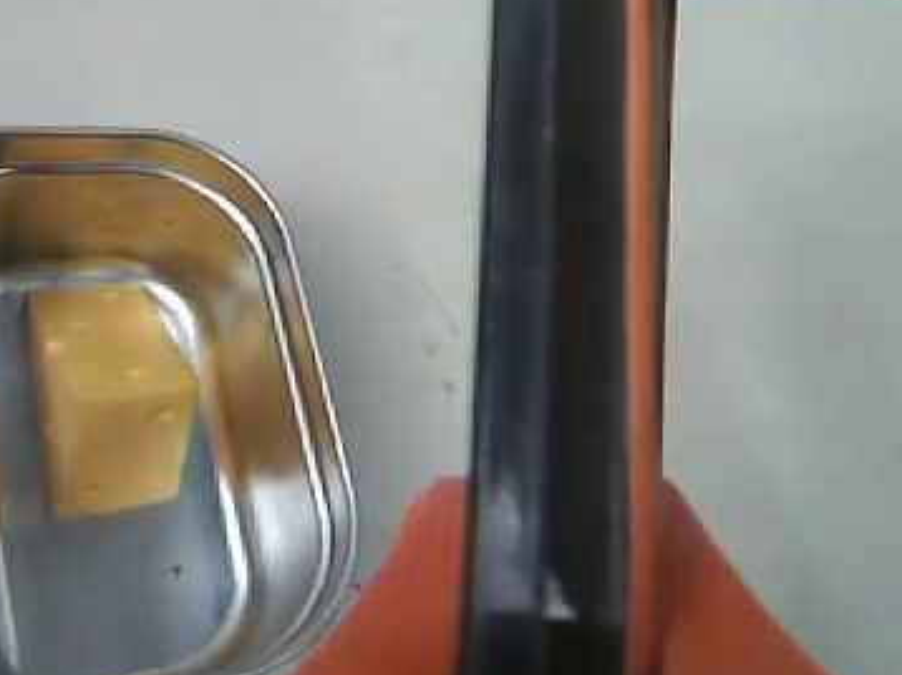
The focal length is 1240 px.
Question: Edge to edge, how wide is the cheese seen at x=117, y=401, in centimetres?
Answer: I'd put it at 4.3 centimetres.

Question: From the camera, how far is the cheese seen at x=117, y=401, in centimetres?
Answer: Looks like 32.3 centimetres.

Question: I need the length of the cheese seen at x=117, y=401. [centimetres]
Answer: About 6.8 centimetres, I think.

